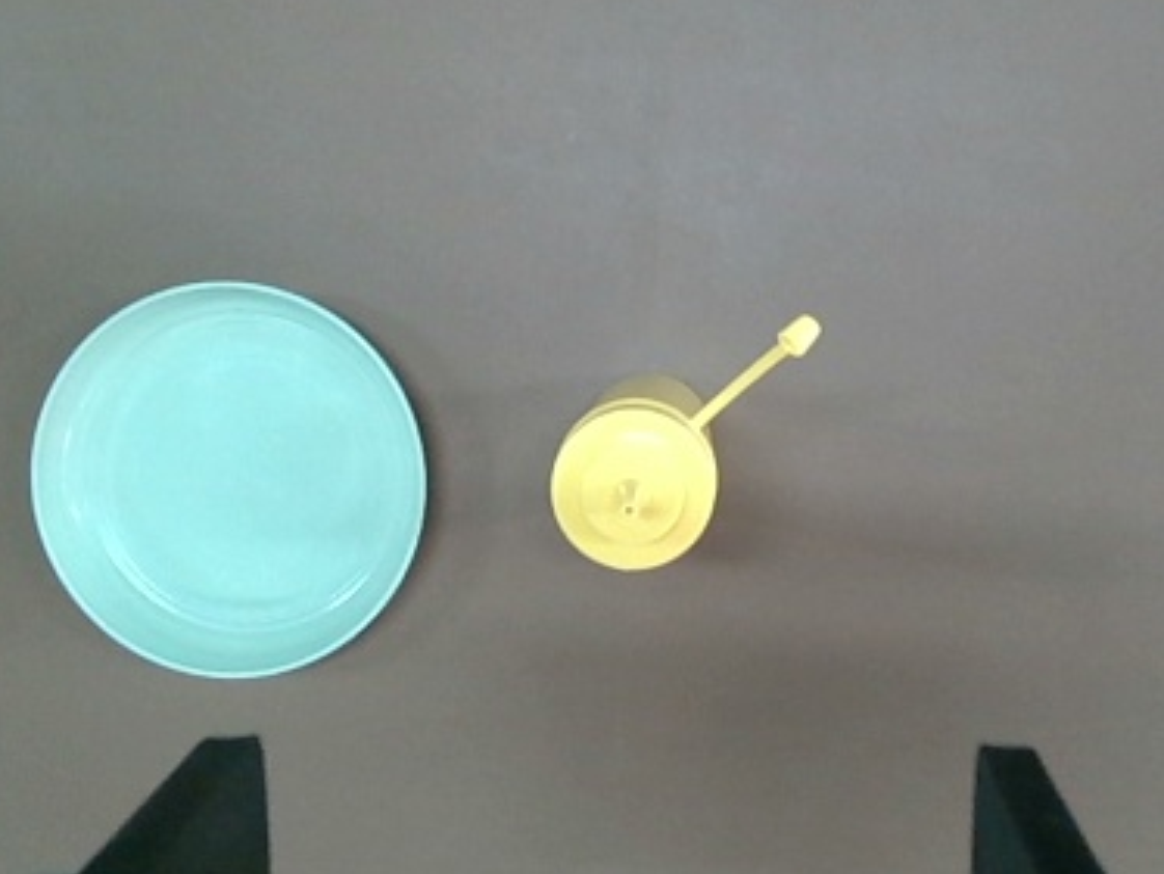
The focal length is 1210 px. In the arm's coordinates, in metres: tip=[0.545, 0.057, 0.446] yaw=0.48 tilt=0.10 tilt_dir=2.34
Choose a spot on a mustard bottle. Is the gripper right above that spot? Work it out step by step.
Mustard bottle: pixel (633, 480)
Where the gripper would land: (698, 486)
Offset right in the picture ~ -0.023 m
Offset up in the picture ~ 0.003 m
Picture right, in the arm's axes = (cos(yaw), sin(yaw)) = (cos(0.48), sin(0.48)) = (0.887, 0.462)
Picture up, in the arm's axes = (-sin(yaw), cos(yaw)) = (-0.462, 0.887)
Move = offset right * picture right + offset up * picture up = -0.023 * (0.887, 0.462) + 0.003 * (-0.462, 0.887) = (-0.022, -0.008) m
Target = tip + move = (0.545, 0.057) + (-0.022, -0.008) = (0.523, 0.049) m
Length of the move = sqrt((-0.022)**2 + (-0.008)**2) = 0.023 m
Lined up (within 0.02 m)? 0.023 >= 0.02, so no
